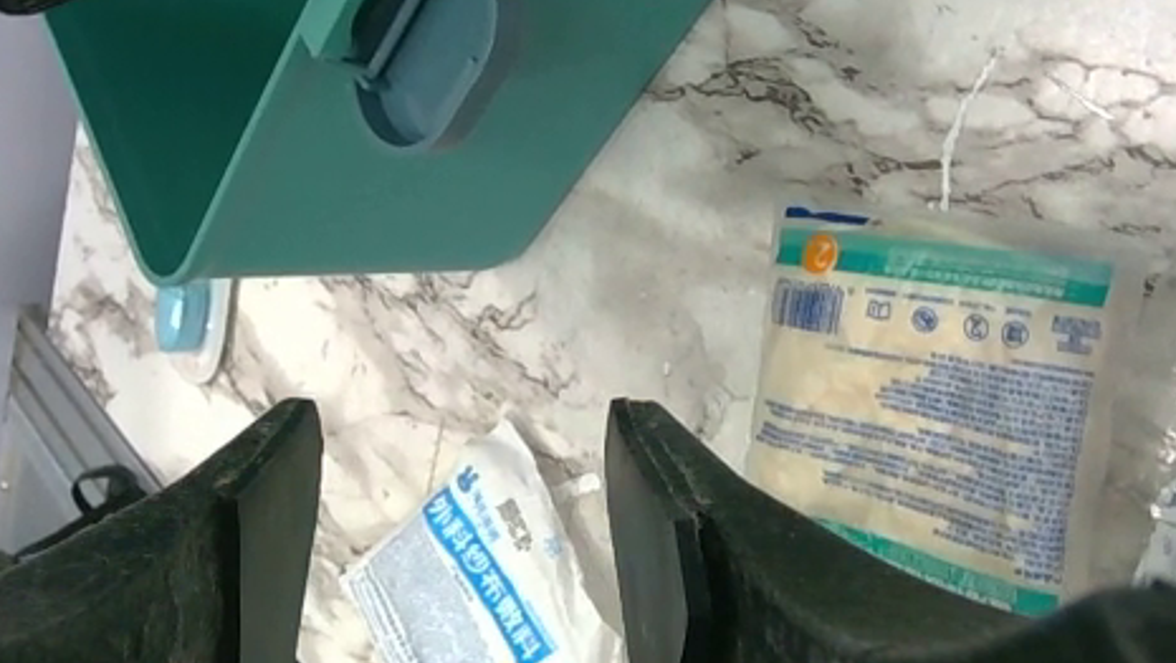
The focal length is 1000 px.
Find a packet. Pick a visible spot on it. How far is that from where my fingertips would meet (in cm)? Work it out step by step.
Where the fingertips would meet: at (462, 418), depth ≈ 14.9 cm
Packet: at (947, 393), depth ≈ 21.5 cm
Ahead = object depth − fingertip depth = 21.5 − 14.9 = 6.6 cm
Right of the fingertips ≈ 10.2 cm
Down from the fingertips ≈ 0.3 cm
Total distance = √(ahead² + right² + down²) = √(6.6² + 10.2² + 0.3²) = 12.2 cm
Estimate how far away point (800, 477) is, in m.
0.24
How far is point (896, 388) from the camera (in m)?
0.22
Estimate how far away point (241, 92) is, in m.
0.36
